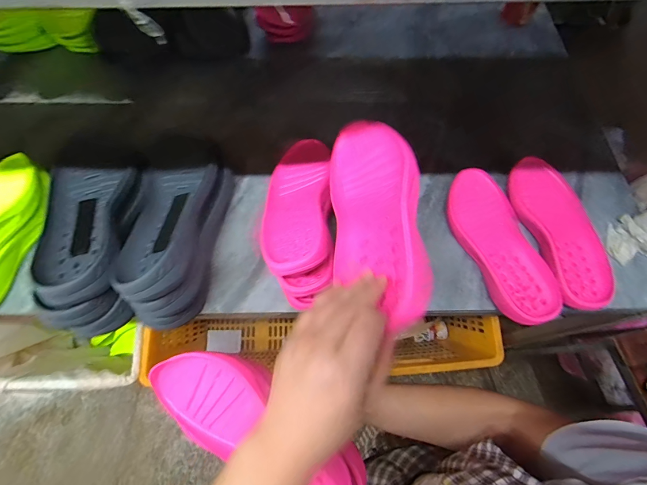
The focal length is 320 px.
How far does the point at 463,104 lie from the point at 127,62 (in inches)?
27.20

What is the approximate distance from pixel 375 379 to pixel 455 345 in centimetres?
92.0

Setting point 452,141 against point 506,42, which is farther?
point 506,42

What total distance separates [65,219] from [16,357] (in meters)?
0.807

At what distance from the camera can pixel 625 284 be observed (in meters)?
0.463

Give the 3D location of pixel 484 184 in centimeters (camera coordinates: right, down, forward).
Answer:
(26.0, -9.3, 50.9)

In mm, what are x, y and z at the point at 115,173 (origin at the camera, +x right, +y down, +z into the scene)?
(-323, -107, 517)

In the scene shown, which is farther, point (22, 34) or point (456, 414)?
point (22, 34)

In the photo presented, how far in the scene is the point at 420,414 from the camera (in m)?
0.401

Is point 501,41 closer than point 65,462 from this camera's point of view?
Yes

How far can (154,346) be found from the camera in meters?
0.924

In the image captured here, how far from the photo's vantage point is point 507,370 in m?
1.286

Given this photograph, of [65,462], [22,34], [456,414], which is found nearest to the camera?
[456,414]

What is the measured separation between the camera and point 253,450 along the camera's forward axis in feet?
0.712

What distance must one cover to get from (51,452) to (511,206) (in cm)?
174.0

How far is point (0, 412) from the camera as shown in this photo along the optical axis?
130.6 cm

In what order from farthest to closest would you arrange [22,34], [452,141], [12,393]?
[12,393] > [22,34] > [452,141]

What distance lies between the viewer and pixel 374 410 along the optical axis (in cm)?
42.0

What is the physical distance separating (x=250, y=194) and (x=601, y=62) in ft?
2.470

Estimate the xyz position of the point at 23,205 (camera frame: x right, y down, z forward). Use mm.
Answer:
(-438, -54, 491)

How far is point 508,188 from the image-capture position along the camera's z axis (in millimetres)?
516

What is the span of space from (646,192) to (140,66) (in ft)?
3.090

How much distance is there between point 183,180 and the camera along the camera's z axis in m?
0.504
